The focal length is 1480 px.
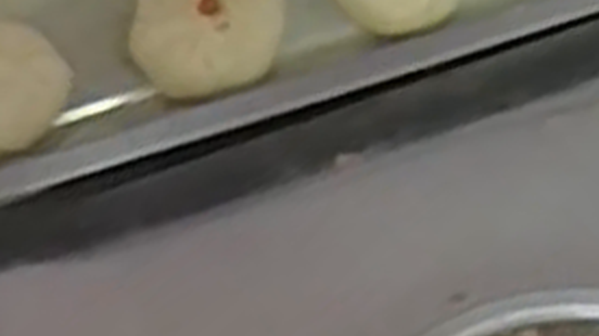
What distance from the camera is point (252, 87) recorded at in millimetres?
632

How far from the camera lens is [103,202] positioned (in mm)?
661

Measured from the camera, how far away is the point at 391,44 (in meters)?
0.623

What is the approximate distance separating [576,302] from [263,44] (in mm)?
179

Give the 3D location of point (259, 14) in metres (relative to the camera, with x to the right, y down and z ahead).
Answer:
(-0.017, -0.066, 0.632)

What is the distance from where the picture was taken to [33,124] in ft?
2.044

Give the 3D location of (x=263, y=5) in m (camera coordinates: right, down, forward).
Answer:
(-0.015, -0.070, 0.633)

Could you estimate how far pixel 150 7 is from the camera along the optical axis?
0.639m

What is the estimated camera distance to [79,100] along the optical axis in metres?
0.657

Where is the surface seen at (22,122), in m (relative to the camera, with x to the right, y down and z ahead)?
(-0.115, -0.019, 0.620)

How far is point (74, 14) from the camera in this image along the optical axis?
67.7cm

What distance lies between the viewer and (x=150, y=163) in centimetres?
64.8

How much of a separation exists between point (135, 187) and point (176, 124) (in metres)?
0.059

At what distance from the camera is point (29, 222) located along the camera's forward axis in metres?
0.655
